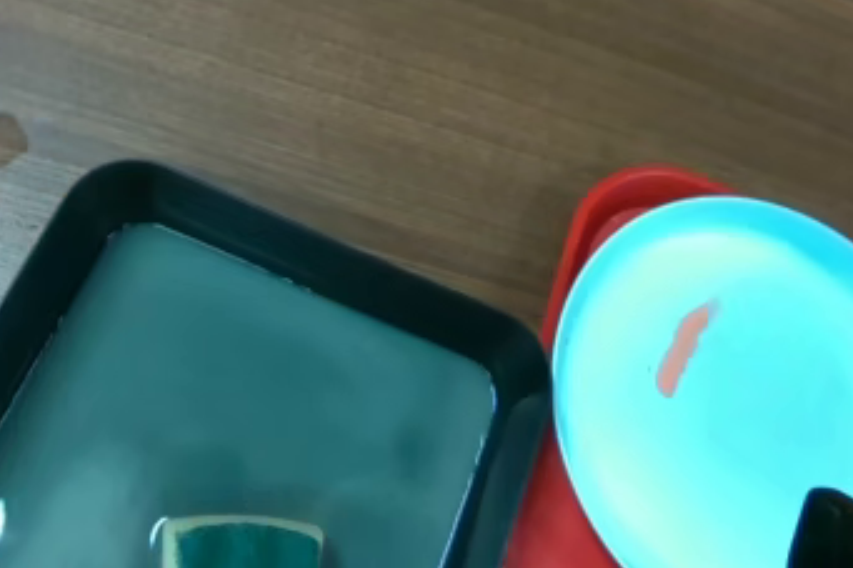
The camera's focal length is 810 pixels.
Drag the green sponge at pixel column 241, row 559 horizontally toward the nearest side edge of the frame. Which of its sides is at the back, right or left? Right.
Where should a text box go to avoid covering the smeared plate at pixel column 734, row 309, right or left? Left.
